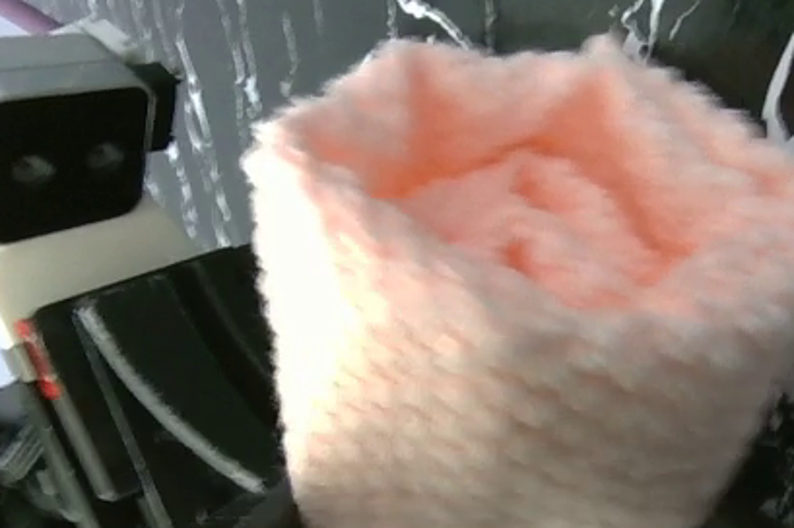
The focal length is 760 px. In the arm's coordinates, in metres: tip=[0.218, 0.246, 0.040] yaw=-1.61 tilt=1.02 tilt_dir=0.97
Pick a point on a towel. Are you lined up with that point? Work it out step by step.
Towel: pixel (548, 280)
Spot straight below the gripper: (605, 434)
Gap right in the image ≈ 0.038 m, after correcting for the viewing angle (in raw pixels, the point is left of the landing spot)
Gap up in the image ≈ 0.051 m
Image right, in the arm's axes = (cos(yaw), sin(yaw)) = (cos(-1.61), sin(-1.61)) = (-0.039, -0.999)
Image up, in the arm's axes = (-sin(yaw), cos(yaw)) = (0.999, -0.039)
Move = gap right × image right + gap up × image up = 0.038 × (-0.039, -0.999) + 0.051 × (0.999, -0.039) = (0.049, -0.040) m
Target = tip + move = (0.218, 0.246) + (0.049, -0.040) = (0.267, 0.206) m
Length of the move = √(0.049² + (-0.040)²) = 0.063 m
Lined up (within 0.02 m)? 0.063 ≥ 0.02, so no
